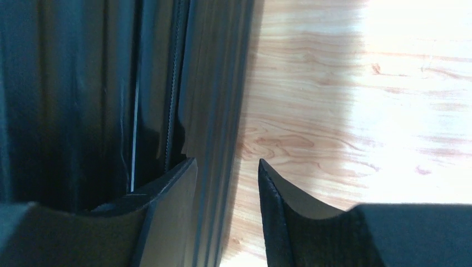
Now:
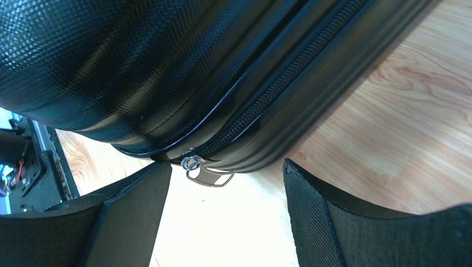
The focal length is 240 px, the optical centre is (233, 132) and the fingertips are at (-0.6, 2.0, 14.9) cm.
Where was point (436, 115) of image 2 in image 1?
[300, 172]
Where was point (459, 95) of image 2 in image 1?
[306, 149]
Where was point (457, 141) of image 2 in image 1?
[324, 188]
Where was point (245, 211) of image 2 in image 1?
out of view
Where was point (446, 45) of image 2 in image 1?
[276, 108]
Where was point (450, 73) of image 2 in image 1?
[291, 132]
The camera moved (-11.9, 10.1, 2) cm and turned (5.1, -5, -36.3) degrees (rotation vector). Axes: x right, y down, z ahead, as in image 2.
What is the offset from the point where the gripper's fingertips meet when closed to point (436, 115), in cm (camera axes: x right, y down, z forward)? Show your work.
Match in image 1: (300, 172)
Lens distortion: small
Without the rotation = (300, 172) rotated by (-5.1, 5, 36.3) degrees = (278, 235)
Shift in x = 278 − 436 = -158 px
Pixels from centre = 278 − 233 = 45 px
Depth = (focal length × move right − pixels from centre × move ahead) / shift = (240 × (-11.9) − 45 × 2) / (-158) = (-2856 − 90) / (-158) = -2946 / (-158) = 18.6 cm
Right of the camera ≈ 15.9 cm
Down from the camera ≈ -1.3 cm
From the fingertips = (right, down, depth) − fingertips = (15.9, -1.3, 18.6) − (-0.6, 2.0, 14.9) = (16.5, -3.3, 3.7) cm
Between the fingers? no
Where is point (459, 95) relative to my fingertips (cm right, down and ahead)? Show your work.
Match in image 1: (306, 149)
Lens distortion: small
Without the rotation = (306, 149) rotated by (-5.1, 5, 36.3) degrees = (297, 219)
Shift in x = 297 − 459 = -162 px
Pixels from centre = 297 − 233 = 64 px
Depth = (focal length × move right − pixels from centre × move ahead) / shift = (240 × (-11.9) − 64 × 2) / (-162) = (-2856 − 128) / (-162) = -2984 / (-162) = 18.4 cm
Right of the camera ≈ 17.5 cm
Down from the camera ≈ -2.9 cm
From the fingertips = (right, down, depth) − fingertips = (17.5, -2.9, 18.4) − (-0.6, 2.0, 14.9) = (18.1, -4.9, 3.5) cm
Between the fingers? no
